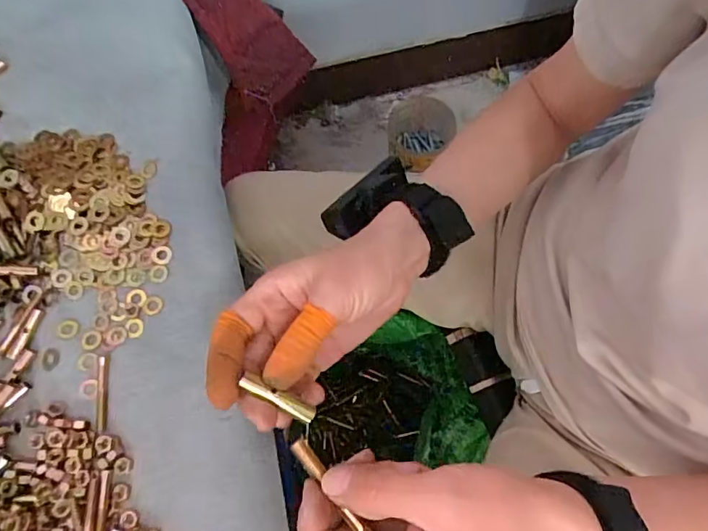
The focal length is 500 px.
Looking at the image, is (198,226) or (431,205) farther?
(198,226)

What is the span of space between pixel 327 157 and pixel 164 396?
649 millimetres

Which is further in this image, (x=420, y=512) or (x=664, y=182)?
(x=664, y=182)

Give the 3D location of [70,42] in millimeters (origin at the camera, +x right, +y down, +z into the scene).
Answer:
(-279, -220, 515)

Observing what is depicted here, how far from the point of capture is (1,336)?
437mm

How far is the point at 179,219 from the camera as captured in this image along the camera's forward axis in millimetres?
458

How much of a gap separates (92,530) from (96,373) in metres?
0.114

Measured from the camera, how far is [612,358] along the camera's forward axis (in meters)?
0.331

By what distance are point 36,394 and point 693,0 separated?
1.665ft

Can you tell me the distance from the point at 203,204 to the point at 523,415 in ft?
1.158

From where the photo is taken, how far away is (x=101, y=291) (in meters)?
0.440

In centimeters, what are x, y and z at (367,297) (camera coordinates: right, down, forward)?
(0.8, 1.8, 28.2)

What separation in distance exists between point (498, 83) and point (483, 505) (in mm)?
920

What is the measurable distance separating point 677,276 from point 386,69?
77.1 cm

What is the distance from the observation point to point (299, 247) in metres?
0.529

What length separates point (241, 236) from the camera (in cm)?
51.9

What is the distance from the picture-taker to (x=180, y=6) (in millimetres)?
548

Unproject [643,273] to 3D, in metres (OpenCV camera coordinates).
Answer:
(0.159, 0.005, 0.265)

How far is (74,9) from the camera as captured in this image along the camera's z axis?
0.505 metres

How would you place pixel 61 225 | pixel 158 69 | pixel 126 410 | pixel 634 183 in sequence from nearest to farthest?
pixel 634 183 < pixel 126 410 < pixel 61 225 < pixel 158 69

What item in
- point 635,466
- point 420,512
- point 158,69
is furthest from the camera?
point 158,69

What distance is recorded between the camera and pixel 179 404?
1.329ft

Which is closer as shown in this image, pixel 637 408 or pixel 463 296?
pixel 637 408
